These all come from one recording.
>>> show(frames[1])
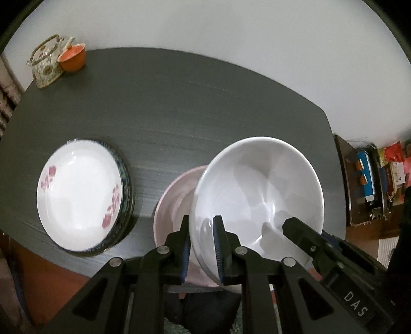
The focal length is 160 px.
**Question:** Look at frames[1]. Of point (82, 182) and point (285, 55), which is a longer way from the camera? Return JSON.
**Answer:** {"value": "point (285, 55)"}

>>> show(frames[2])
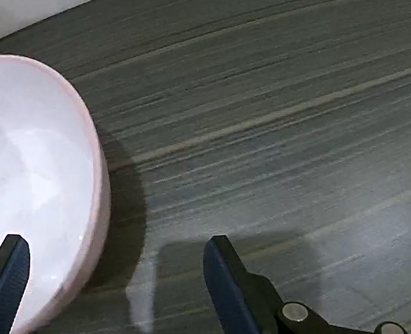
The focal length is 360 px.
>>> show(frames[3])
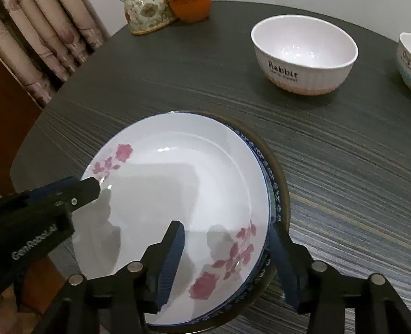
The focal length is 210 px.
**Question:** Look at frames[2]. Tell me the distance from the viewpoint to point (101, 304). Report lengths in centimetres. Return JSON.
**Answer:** {"value_cm": 19.5}

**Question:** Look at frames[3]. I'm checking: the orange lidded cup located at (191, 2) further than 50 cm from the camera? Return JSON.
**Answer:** {"value": false}

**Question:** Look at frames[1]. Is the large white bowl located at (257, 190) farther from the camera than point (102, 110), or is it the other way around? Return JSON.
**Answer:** {"value": "point (102, 110)"}

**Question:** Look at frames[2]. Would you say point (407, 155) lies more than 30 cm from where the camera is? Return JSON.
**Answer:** {"value": false}

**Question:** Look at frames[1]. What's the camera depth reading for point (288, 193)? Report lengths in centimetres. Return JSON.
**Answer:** {"value_cm": 15.3}

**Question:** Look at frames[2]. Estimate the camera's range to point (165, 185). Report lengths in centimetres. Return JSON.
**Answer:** {"value_cm": 21.7}

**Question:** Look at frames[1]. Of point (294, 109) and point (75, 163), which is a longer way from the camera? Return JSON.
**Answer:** {"value": "point (294, 109)"}

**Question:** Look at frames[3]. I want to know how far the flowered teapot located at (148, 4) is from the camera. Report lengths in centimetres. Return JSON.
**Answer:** {"value_cm": 31.4}

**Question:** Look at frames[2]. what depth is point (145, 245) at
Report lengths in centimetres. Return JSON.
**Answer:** {"value_cm": 20.6}

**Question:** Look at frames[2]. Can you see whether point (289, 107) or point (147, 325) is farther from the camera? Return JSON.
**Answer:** {"value": "point (289, 107)"}

